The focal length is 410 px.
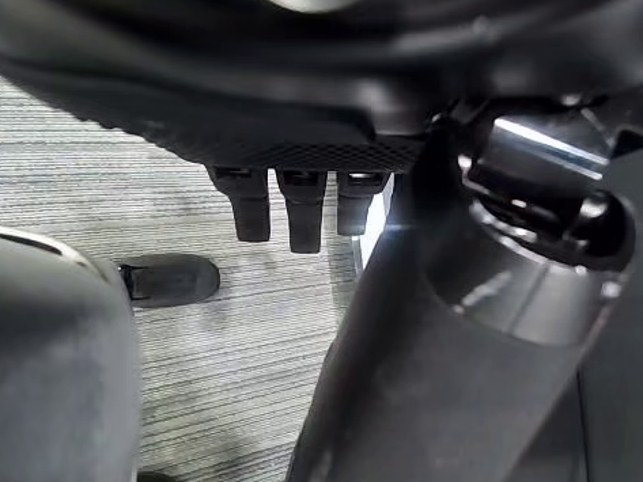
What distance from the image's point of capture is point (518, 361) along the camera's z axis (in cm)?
6.9

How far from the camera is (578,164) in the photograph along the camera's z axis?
62 millimetres

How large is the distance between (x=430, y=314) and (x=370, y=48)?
0.044m

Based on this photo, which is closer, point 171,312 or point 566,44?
point 566,44

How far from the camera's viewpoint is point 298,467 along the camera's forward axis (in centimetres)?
11.4

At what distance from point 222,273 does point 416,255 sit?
1.838 ft

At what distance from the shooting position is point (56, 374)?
126mm

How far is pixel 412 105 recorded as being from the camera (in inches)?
2.44

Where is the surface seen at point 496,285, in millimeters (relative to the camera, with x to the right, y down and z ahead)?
(28, 7, 63)

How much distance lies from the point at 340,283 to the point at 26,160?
0.451m

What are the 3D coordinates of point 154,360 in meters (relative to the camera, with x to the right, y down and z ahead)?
(-0.224, 0.161, 0.567)

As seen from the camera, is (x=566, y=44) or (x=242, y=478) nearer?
(x=566, y=44)

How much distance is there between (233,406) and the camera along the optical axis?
60.7 cm

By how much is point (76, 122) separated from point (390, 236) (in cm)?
58.2

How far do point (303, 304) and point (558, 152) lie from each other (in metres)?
0.609

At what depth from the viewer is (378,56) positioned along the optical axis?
54 mm

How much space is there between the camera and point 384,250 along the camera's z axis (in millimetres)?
82

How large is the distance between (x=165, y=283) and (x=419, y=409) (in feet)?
1.625

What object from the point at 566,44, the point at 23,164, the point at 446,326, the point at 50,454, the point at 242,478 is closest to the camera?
the point at 566,44

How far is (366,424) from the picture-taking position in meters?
0.088

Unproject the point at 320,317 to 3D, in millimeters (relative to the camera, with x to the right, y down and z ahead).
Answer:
(-2, 124, 667)

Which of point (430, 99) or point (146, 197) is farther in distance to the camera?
point (146, 197)

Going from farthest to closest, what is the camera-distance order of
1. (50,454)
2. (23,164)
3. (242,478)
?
(242,478)
(23,164)
(50,454)
